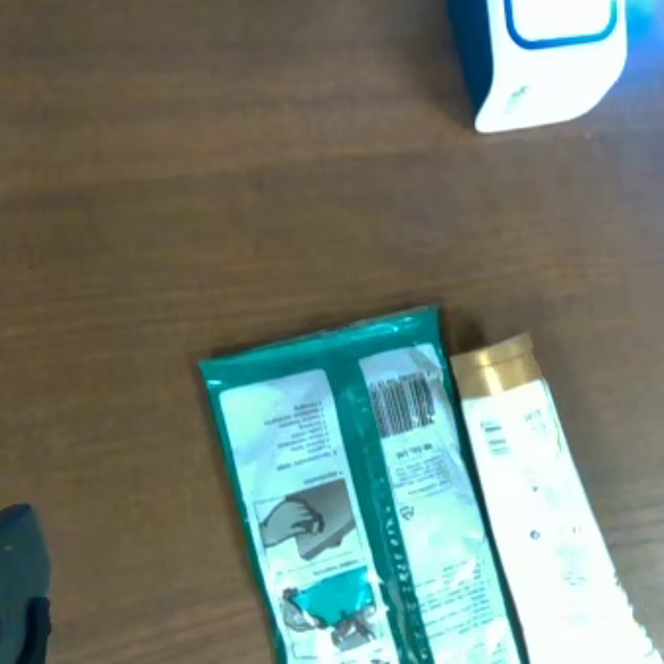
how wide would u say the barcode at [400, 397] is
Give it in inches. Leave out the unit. 1.4
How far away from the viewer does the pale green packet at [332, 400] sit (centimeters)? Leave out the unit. 36.4
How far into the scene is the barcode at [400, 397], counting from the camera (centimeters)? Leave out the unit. 37.3
